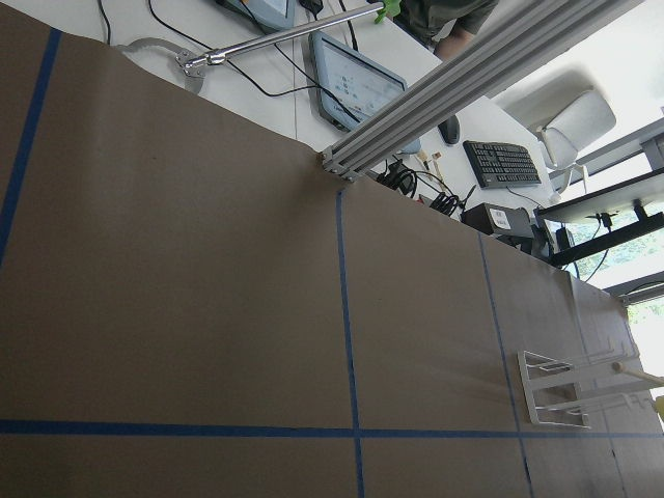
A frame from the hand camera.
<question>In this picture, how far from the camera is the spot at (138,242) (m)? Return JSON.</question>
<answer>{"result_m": 0.486}</answer>
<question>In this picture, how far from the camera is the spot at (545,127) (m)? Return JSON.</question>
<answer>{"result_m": 2.468}</answer>
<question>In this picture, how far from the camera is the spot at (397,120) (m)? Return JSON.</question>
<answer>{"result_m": 0.634}</answer>
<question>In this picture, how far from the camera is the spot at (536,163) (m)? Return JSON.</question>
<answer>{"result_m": 1.717}</answer>
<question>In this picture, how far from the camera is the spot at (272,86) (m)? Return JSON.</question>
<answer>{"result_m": 0.884}</answer>
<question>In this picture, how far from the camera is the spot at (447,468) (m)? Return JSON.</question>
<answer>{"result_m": 0.674}</answer>
